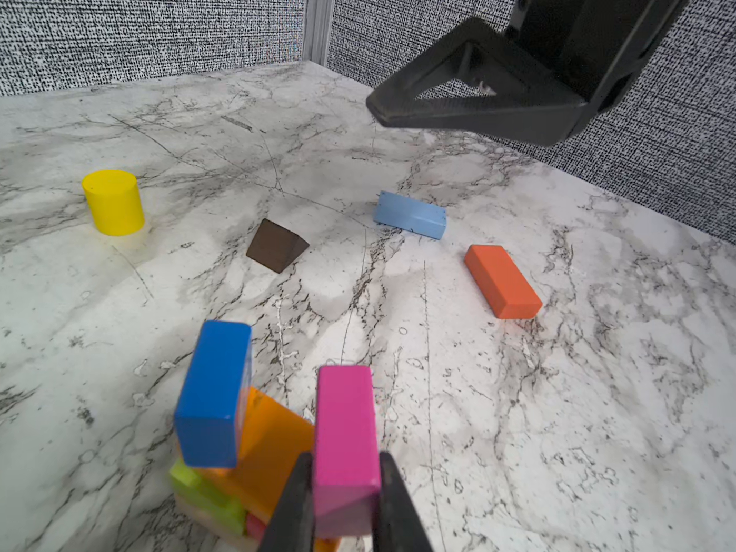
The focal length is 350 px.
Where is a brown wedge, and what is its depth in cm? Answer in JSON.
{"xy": [276, 244], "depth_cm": 24.0}
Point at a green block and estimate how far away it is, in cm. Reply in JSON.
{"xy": [205, 493], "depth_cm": 11.7}
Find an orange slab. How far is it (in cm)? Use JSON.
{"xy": [270, 450], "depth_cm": 11.4}
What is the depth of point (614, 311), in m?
0.276
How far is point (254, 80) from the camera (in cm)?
50.4
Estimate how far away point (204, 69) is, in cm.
51.0
